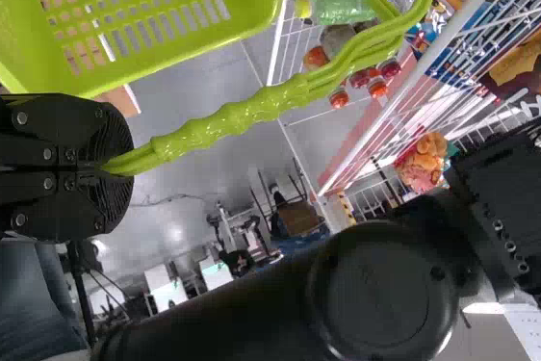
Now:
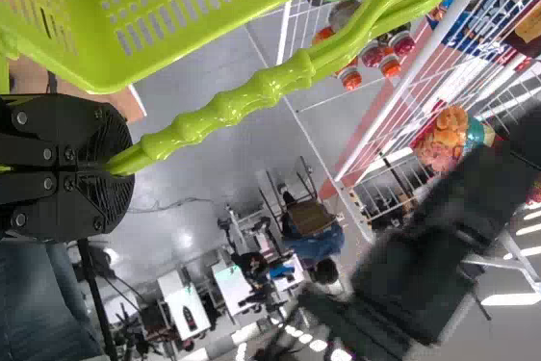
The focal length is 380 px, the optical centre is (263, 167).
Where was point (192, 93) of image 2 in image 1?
[187, 92]
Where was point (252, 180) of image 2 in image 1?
[243, 180]
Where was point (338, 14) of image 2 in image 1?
[329, 36]
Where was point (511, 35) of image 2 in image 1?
[486, 76]
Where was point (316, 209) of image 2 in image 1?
[305, 210]
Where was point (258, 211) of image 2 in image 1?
[248, 209]
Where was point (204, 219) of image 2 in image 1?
[194, 216]
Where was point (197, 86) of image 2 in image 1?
[193, 85]
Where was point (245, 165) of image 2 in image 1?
[237, 164]
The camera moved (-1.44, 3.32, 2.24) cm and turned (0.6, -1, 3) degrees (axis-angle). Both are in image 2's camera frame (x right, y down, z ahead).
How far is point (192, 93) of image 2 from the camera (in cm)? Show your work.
In image 1: (187, 92)
Lens distortion: small
With the camera's turn undone = (187, 92) rotated by (-0.6, 1, -3) degrees = (190, 100)
Parallax in y = 100 - 93 = 7 px, too small to triangulate
Depth by eye ≈ 216.1 cm
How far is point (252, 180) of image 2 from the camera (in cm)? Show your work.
In image 1: (243, 180)
Lens distortion: small
With the camera's turn undone = (243, 180) rotated by (-0.6, 1, -3) degrees = (250, 185)
Parallax in y = 185 - 180 = 5 px, too small to triangulate
Depth by eye ≈ 372.3 cm
